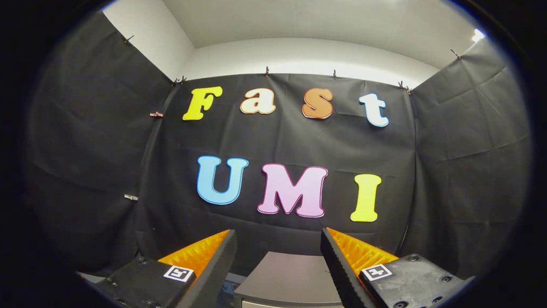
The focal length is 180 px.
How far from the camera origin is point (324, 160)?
0.907 meters

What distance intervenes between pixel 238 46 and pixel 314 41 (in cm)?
102.8

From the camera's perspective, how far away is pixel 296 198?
0.860 meters

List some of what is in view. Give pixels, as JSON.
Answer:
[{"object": "washing machine", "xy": [287, 293]}]

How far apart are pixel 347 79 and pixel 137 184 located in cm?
174.4

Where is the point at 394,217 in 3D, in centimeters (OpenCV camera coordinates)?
(64.3, 38.4, 70.9)

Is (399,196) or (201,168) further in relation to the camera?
(201,168)

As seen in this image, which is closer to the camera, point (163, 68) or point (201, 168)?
point (201, 168)

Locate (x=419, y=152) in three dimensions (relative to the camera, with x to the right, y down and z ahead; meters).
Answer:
(0.847, -0.021, 0.760)

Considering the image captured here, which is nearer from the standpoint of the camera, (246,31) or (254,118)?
(254,118)

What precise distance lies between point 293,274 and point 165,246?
1.000m

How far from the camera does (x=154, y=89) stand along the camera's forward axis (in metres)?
1.100

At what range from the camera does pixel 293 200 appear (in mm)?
859

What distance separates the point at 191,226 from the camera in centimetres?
87.9

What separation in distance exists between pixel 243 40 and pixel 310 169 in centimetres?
239.1

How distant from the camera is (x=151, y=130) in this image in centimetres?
111.9

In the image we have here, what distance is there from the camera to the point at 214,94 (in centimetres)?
121.0

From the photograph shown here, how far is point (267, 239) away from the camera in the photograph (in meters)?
0.800
